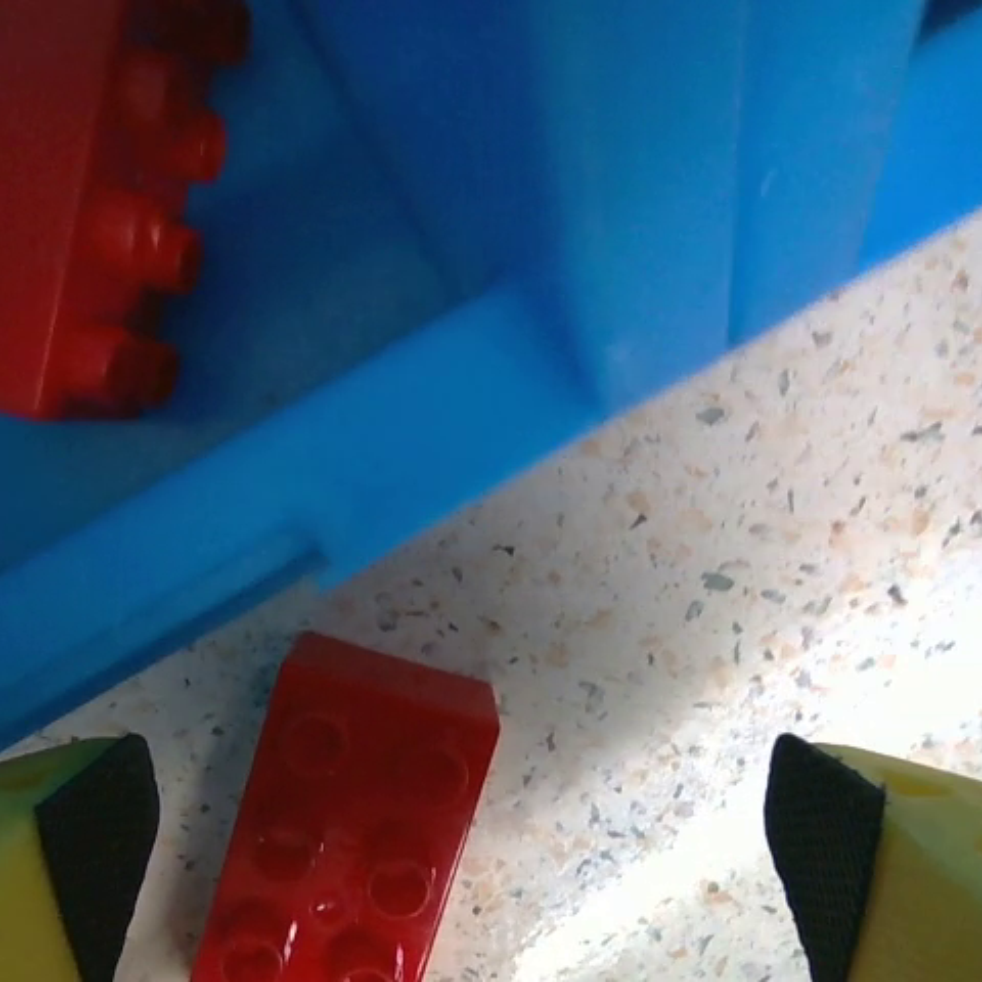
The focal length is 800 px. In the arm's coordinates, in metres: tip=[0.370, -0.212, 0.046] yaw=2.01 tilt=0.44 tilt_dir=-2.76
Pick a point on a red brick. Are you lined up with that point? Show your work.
Red brick: at (348, 819)
Where the gripper would land: (458, 736)
Error right in the image ≈ -0.015 m
Error up in the image ≈ -0.012 m
Image right, in the arm's axes = (cos(yaw), sin(yaw)) = (cos(2.01), sin(2.01)) = (-0.425, 0.905)
Image up, in the arm's axes = (-sin(yaw), cos(yaw)) = (-0.905, -0.425)
Move = error right * image right + error up * image up = -0.015 * (-0.425, 0.905) + (-0.012) * (-0.905, -0.425) = (0.017, -0.008) m
Target = tip + move = (0.370, -0.212) + (0.017, -0.008) = (0.387, -0.220) m
Length of the move = sqrt(0.017^2 + (-0.008)^2) = 0.019 m
Lined up (within 0.02 m)? 0.019 < 0.02, so yes
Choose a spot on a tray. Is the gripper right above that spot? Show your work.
Tray: at (410, 471)
Where the gripper would land: (458, 736)
Error right in the image ≈ -0.006 m
Error up in the image ≈ 0.037 m
Image right, in the arm's axes = (cos(yaw), sin(yaw)) = (cos(2.01), sin(2.01)) = (-0.425, 0.905)
Image up, in the arm's axes = (-sin(yaw), cos(yaw)) = (-0.905, -0.425)
Move = error right * image right + error up * image up = -0.006 * (-0.425, 0.905) + 0.037 * (-0.905, -0.425) = (-0.031, -0.021) m
Target = tip + move = (0.370, -0.212) + (-0.031, -0.021) = (0.339, -0.233) m
Length of the move = sqrt((-0.031)^2 + (-0.021)^2) = 0.037 m
Lined up (within 0.02 m)? 0.037 >= 0.02, so no
